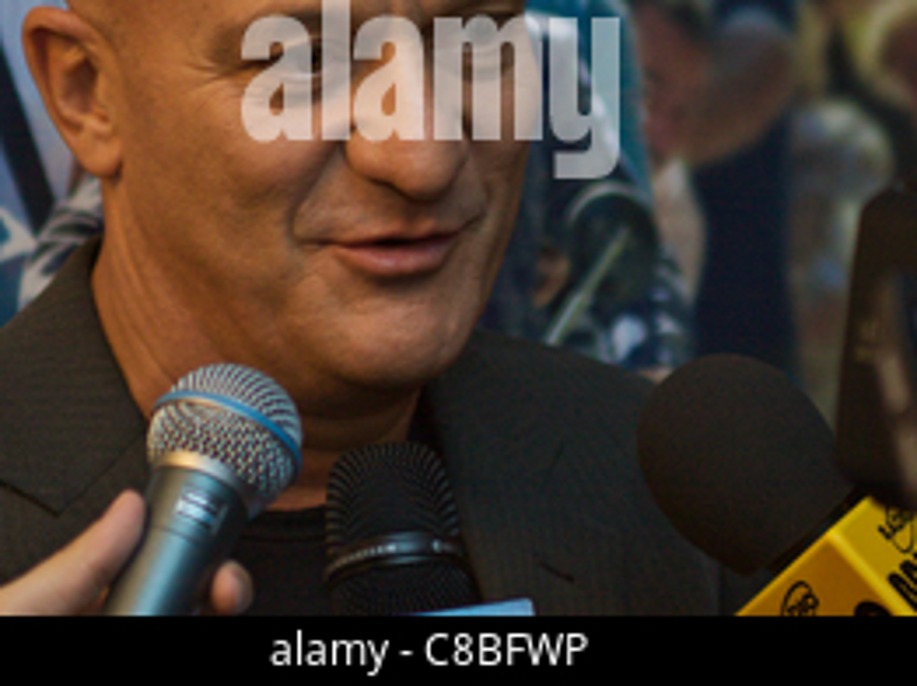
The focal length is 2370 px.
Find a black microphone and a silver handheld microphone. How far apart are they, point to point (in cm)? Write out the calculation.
Black microphone: pixel (785, 498), depth ≈ 83.9 cm
Silver handheld microphone: pixel (208, 484), depth ≈ 75.4 cm
Offset in the image plane ≈ 19.7 cm
Depth offset = 83.9 − 75.4 = 8.5 cm
Straight-line distance = √(offset in the image plane² + depth offset²) = √(19.7² + 8.5²) = 21.5 cm
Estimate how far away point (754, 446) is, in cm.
85.5
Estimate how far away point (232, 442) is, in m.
0.781
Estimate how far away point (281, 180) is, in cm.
90.9
